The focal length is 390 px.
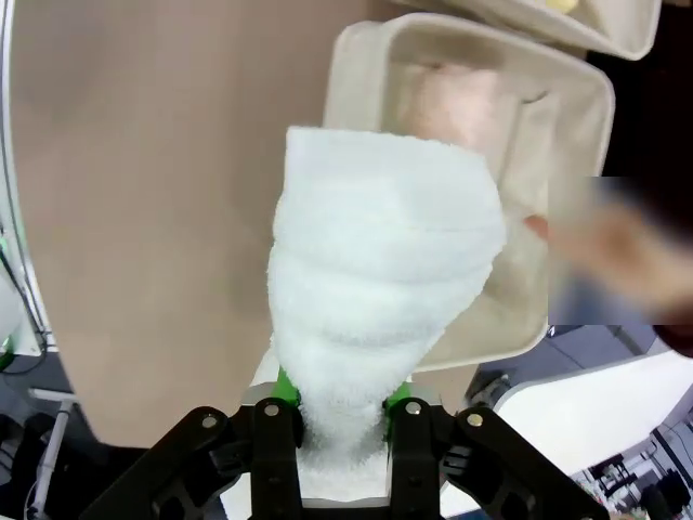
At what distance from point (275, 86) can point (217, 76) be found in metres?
0.05

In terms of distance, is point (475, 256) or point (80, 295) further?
point (80, 295)

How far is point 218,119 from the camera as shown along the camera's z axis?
0.31 meters

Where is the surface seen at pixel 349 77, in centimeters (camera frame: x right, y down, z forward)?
(0.1, -14.7, 27.9)

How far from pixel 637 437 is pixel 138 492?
5.629 feet

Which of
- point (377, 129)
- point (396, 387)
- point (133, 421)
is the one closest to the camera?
point (396, 387)

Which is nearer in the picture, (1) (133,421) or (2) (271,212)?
(2) (271,212)

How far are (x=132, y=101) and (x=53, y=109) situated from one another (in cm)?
8.2

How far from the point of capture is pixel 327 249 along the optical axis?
0.10 m

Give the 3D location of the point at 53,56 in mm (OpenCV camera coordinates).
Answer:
(-259, -186, 237)

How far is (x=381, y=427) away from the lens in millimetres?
114

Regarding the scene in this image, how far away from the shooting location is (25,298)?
47.6cm

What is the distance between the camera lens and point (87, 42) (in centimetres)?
24.2

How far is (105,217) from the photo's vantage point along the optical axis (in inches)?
12.89

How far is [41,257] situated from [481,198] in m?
0.43

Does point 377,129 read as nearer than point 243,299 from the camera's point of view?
Yes

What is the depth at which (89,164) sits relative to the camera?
0.30 m

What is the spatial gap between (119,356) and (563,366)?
6.488 feet

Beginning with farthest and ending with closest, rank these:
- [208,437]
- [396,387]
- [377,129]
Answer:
[377,129] > [396,387] > [208,437]

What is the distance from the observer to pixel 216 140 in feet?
1.05

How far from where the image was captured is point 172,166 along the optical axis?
322mm

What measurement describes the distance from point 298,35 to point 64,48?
0.21 meters

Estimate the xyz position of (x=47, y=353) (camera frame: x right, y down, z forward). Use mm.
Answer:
(-533, 153, 536)
